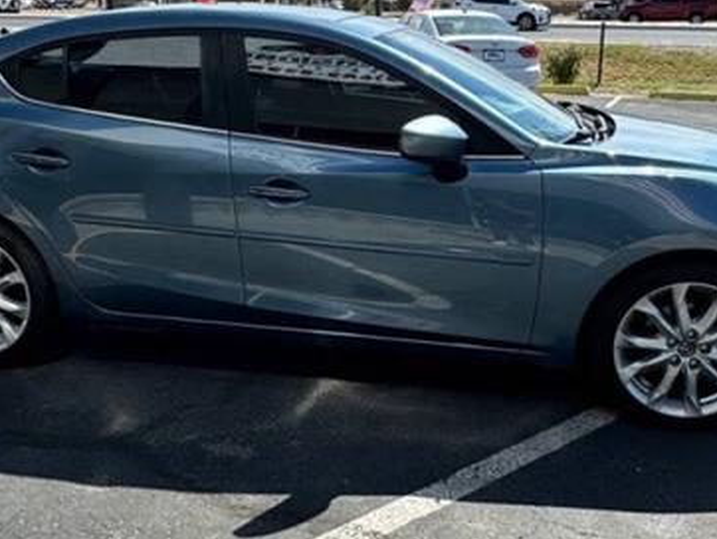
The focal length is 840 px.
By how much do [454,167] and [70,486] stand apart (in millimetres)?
1775

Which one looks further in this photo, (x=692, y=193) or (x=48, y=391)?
(x=48, y=391)

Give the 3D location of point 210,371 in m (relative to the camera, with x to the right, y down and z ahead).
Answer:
(-0.66, 0.45, 3.84)

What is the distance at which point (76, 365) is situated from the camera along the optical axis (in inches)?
154

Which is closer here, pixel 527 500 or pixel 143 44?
pixel 527 500

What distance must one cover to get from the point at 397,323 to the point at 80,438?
1300 millimetres

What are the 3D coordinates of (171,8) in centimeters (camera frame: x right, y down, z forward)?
(-83, -115, 366)

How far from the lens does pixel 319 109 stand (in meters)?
3.33

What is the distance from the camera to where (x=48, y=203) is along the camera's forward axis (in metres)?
3.60

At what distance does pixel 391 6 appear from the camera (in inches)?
2677

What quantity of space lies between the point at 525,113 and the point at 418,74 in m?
0.52

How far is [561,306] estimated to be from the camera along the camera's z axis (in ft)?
10.5

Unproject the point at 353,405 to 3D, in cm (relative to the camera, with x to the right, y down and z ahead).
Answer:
(-2, 56, 352)

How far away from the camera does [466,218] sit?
3.16m

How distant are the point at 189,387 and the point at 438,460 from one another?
1.19 m

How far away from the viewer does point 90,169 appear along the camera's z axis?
3.52 metres

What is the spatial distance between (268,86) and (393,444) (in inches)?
59.2

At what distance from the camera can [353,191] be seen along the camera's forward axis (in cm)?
323

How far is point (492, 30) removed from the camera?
43.7 feet

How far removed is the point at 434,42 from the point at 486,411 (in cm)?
169
